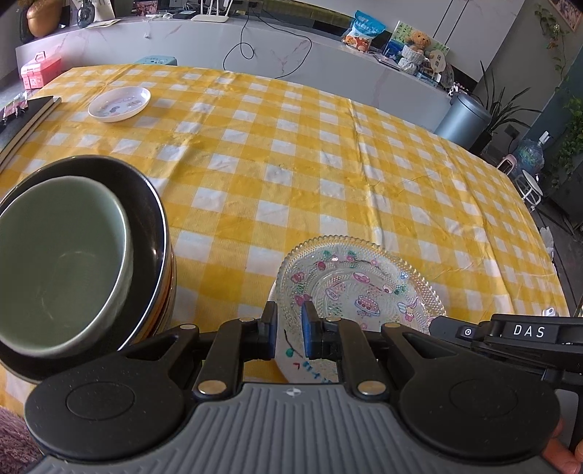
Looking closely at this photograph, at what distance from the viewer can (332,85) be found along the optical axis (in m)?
1.325

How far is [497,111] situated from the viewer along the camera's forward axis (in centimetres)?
129.8

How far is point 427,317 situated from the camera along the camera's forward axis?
0.202 meters

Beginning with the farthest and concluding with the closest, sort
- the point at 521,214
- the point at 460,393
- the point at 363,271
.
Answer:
the point at 521,214
the point at 363,271
the point at 460,393

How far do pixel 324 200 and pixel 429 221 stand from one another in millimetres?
150

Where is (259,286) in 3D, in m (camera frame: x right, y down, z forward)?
(-0.026, 0.034, 0.214)

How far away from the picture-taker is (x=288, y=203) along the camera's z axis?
273 mm

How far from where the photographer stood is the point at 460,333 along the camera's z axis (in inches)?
5.85

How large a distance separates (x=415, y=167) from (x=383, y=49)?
1.460m

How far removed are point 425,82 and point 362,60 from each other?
17.15 inches

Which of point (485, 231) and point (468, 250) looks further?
point (485, 231)

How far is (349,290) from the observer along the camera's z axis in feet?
0.672

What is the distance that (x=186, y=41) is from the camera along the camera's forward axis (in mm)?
1081

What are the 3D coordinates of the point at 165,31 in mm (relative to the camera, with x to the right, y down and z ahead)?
(-690, -1146, 1015)

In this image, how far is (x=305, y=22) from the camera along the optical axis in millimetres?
1224

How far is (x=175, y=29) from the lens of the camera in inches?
40.00

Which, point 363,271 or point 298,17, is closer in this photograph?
point 363,271

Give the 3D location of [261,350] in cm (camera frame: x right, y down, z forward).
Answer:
(-1.2, 4.1, 9.9)

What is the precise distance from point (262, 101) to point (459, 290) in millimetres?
382

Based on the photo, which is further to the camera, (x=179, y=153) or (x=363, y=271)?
(x=179, y=153)

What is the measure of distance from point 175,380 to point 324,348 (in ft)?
0.199

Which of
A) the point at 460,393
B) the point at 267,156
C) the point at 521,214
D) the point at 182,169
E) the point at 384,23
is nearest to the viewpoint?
the point at 460,393

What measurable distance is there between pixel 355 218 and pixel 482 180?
405 millimetres
